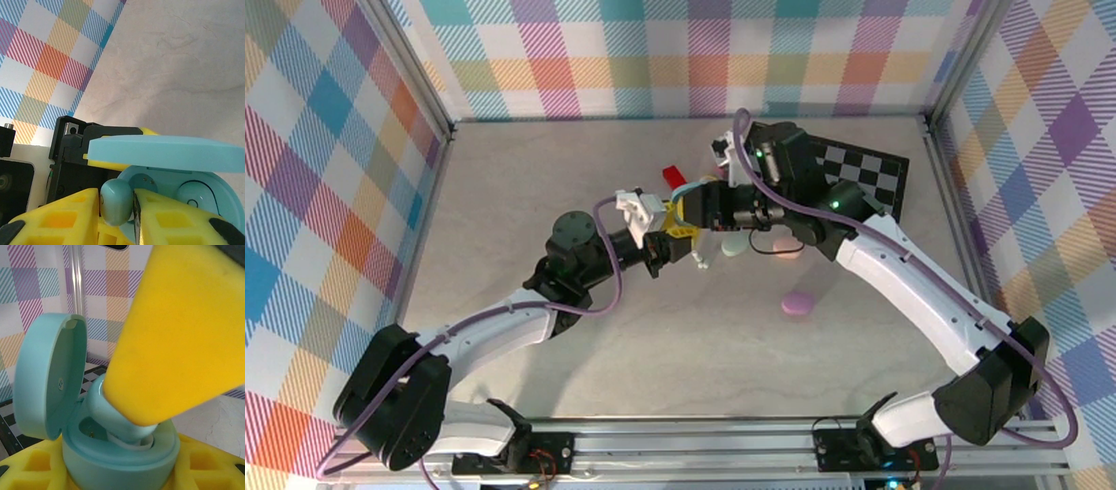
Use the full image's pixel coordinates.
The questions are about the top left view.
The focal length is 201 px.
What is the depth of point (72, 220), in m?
0.069
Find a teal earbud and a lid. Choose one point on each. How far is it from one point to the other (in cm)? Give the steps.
Teal earbud: at (116, 201), depth ~ 8.2 cm
Lid: at (166, 153), depth ~ 5.9 cm
Difference across the image ~ 2.7 cm
Depth difference = 8.2 - 5.9 = 2.3 cm
Total distance = sqrt(difference across the image**2 + depth difference**2) = sqrt(2.7**2 + 2.3**2) = 3.5 cm
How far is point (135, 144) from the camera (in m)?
0.065
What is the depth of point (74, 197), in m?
0.080
